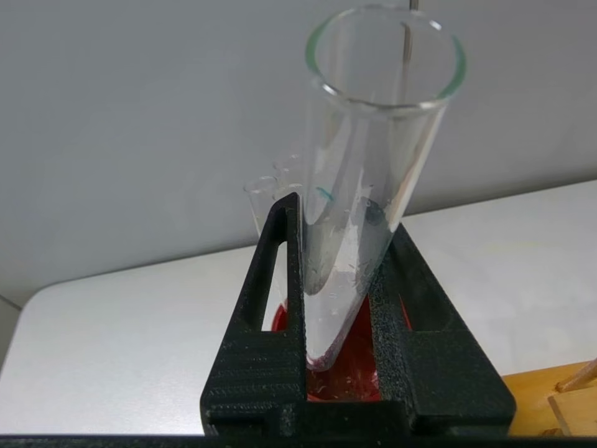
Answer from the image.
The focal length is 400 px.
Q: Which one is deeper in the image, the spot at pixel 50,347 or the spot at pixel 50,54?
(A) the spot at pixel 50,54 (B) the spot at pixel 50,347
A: B
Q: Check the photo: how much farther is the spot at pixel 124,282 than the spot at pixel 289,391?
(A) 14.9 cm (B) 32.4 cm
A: B
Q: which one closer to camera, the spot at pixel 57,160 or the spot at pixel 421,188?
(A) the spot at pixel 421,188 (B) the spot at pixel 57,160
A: B
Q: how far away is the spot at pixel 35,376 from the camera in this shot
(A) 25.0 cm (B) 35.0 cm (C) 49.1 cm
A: B
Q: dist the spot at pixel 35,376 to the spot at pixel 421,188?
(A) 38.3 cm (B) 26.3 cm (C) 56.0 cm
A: A
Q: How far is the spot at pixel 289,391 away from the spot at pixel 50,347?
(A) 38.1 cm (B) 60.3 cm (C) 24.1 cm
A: A
